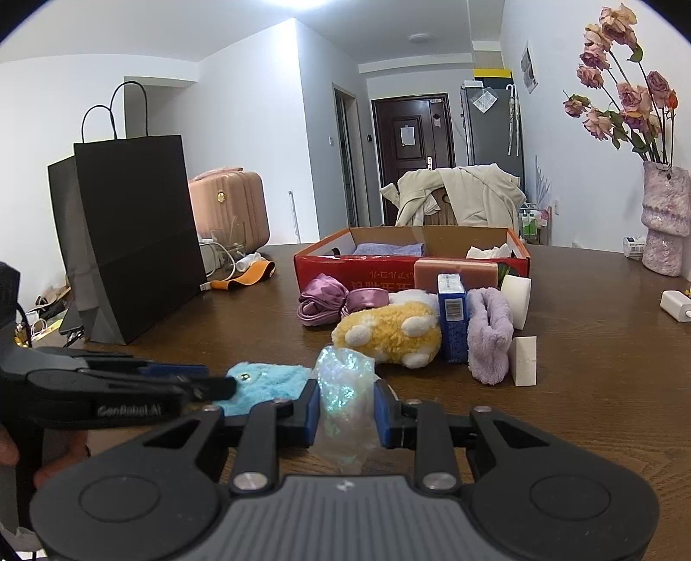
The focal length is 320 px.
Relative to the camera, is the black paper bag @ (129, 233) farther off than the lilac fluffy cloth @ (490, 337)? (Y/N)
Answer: Y
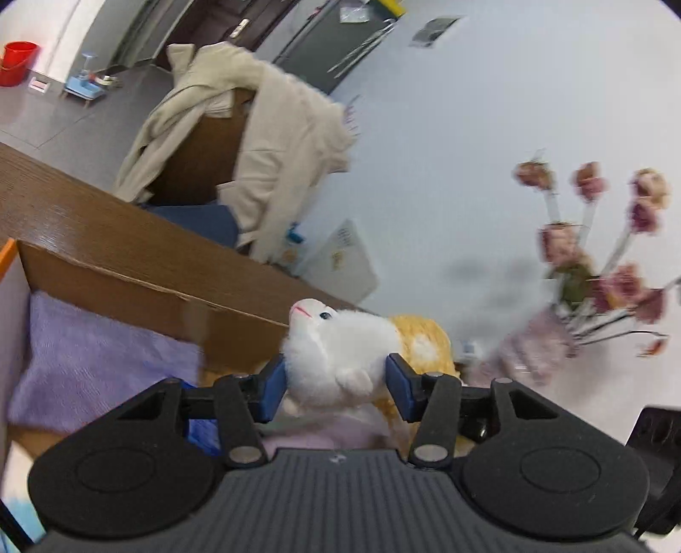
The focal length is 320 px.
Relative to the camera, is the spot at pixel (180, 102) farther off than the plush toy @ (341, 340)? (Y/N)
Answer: Y
